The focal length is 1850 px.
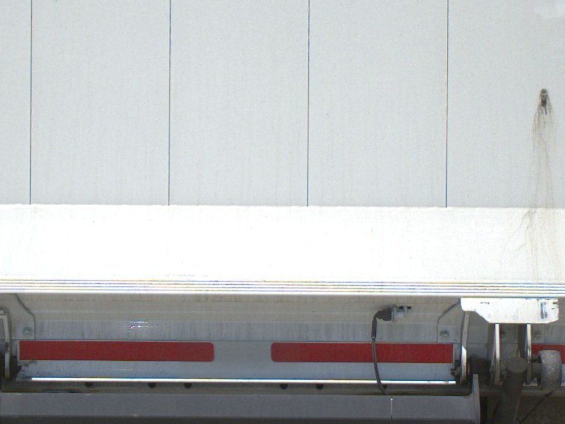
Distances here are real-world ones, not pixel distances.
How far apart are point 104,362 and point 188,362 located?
211 mm

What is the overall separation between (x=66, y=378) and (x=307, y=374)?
24.1 inches

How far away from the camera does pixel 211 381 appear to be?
4.84 metres

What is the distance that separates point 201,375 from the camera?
4.65 metres

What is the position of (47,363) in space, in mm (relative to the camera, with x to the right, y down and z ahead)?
(-589, 378, 4626)

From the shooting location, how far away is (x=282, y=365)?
4.44 metres

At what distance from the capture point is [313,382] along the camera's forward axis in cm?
463

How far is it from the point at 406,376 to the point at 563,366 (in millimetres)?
396

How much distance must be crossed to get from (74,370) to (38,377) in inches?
4.4

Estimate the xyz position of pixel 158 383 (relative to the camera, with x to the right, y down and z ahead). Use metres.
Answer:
(-0.31, 0.43, 4.68)

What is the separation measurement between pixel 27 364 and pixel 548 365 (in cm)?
132

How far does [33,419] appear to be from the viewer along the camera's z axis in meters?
6.94

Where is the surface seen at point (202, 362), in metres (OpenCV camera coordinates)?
(-0.20, 0.37, 4.64)

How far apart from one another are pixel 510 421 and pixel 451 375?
46.2 inches

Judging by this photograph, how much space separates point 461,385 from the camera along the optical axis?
15.6ft

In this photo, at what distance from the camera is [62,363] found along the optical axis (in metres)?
4.62

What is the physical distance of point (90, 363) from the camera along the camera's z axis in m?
4.62

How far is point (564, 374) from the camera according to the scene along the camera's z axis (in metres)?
4.69
